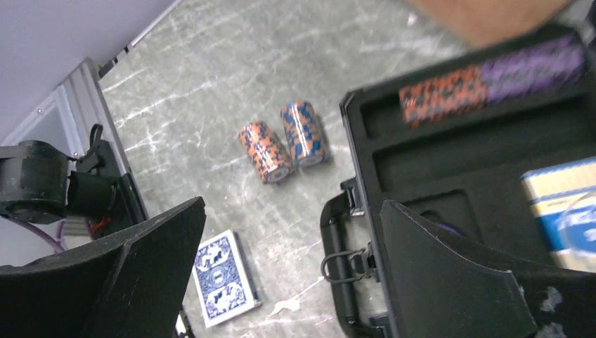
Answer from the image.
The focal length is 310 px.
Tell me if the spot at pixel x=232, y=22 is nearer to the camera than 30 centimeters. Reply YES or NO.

NO

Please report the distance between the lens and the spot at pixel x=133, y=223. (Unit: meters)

Maybe 0.426 meters.

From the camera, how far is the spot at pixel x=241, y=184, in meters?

It's about 0.390 meters away.

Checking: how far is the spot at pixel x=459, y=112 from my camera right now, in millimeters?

It's 264 millimeters away.

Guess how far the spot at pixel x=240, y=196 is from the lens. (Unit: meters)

It's about 0.386 meters away.

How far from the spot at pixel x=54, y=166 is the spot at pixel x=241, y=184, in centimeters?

About 22.1 centimeters, straight-line.

